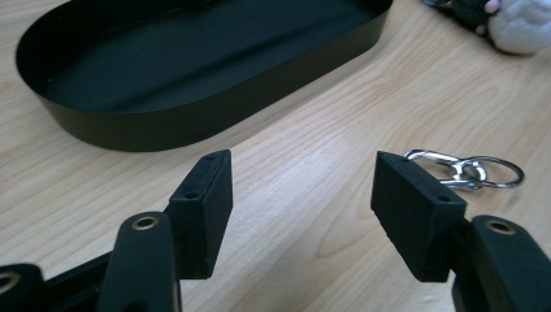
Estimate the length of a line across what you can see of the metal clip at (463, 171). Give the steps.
Real size ≈ 1.7 cm
Opposite edges: (462, 189), (465, 159)
Size in pixels = √((465 - 462)² + (189 - 159)²) = 30 px
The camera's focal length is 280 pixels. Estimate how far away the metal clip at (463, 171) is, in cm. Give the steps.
Depth = focal length · real size / size in pixels = 280 · 1.7 / 30 = 15.9 cm
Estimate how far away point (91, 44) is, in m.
0.215
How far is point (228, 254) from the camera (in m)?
0.129
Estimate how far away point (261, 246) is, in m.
0.132
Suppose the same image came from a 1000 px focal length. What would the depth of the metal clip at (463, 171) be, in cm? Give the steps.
Depth = focal length · real size / size in pixels = 1000 · 1.7 / 30 = 56.7 cm
